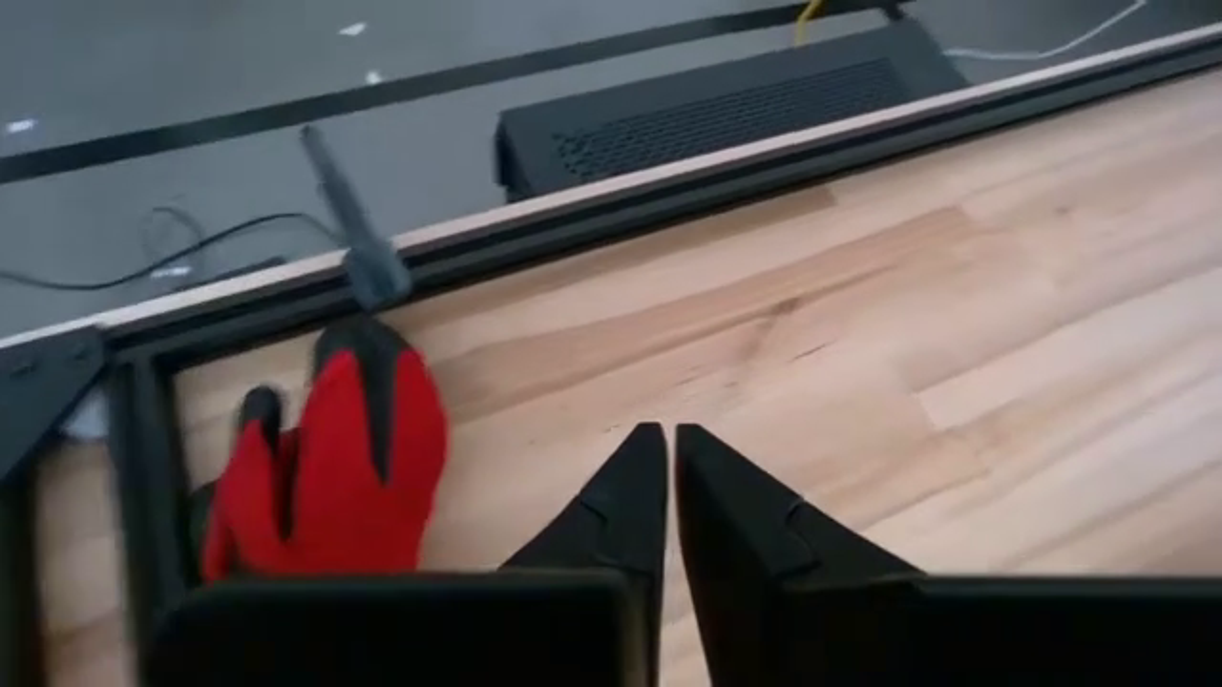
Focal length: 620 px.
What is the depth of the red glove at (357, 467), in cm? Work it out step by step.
Physical size: about 6.7 cm
Endpoints: (237, 436), (435, 488)
Size in pixels = sqrt((435 - 237)^2 + (488 - 436)^2) = 205 px
Depth = focal length * physical size / size in pixels = 620 * 6.7 / 205 = 20.3 cm
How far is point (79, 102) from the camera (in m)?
1.35
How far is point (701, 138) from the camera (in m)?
0.58
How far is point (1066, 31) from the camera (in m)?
1.84
